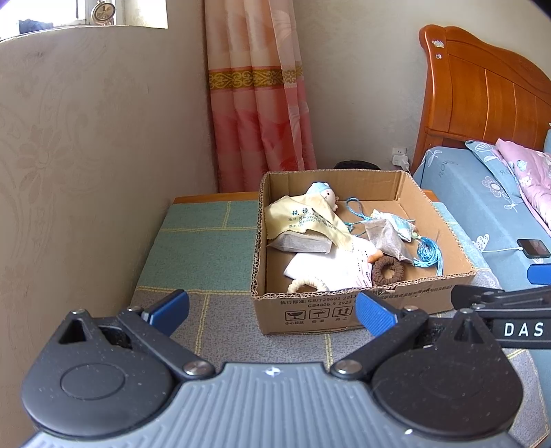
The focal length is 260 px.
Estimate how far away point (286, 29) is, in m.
0.61
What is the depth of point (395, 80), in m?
0.96
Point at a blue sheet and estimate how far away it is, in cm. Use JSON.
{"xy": [458, 177], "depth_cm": 76.6}
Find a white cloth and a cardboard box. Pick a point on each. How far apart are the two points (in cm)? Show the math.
White cloth: at (341, 270), depth ≈ 30.1 cm
Cardboard box: at (393, 192), depth ≈ 43.0 cm
Offset across the image ≈ 18.2 cm
Depth offset = 43.0 − 30.1 = 12.9 cm
Total distance = √(offset across the image² + depth offset²) = √(18.2² + 12.9²) = 22.3 cm
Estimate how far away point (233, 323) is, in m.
0.29
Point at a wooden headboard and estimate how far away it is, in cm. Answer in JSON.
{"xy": [471, 100], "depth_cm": 80.7}
